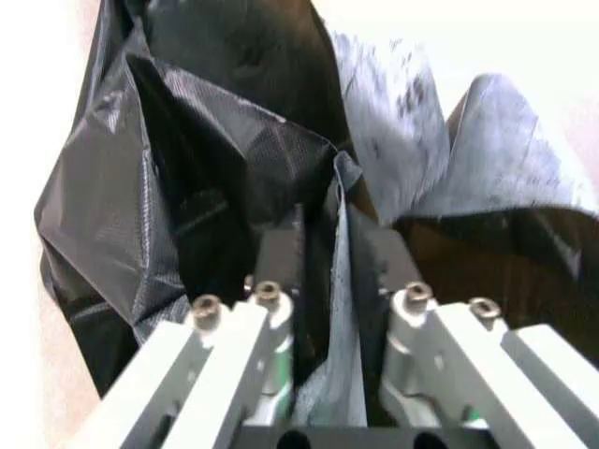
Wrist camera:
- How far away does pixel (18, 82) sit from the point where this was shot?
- 19.8cm
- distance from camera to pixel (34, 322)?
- 22.9cm
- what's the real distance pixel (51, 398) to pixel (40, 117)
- 17.1cm
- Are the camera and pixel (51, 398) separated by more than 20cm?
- yes
